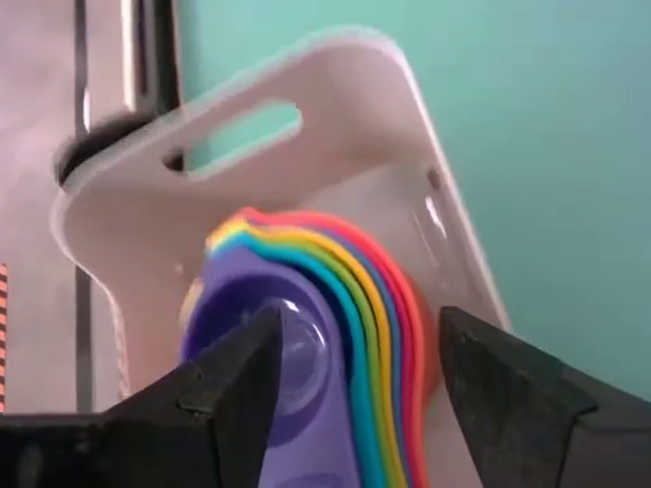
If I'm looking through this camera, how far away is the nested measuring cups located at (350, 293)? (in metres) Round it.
0.10
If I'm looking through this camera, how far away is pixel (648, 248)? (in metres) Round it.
0.15
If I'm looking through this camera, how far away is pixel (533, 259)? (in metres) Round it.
0.16
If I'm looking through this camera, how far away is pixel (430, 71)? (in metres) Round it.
0.19
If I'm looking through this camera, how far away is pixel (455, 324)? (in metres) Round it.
0.09
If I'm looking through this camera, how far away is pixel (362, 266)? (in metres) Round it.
0.10
